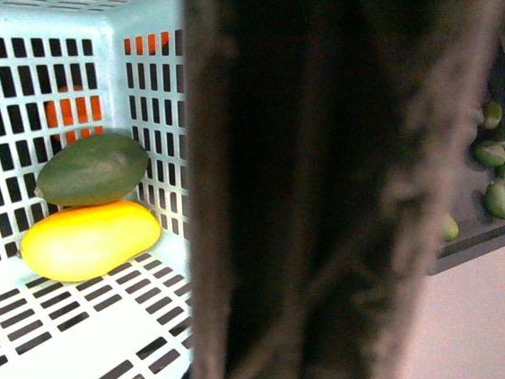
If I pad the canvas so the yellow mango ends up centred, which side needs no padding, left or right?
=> Right.
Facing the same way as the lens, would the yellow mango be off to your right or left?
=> Left.
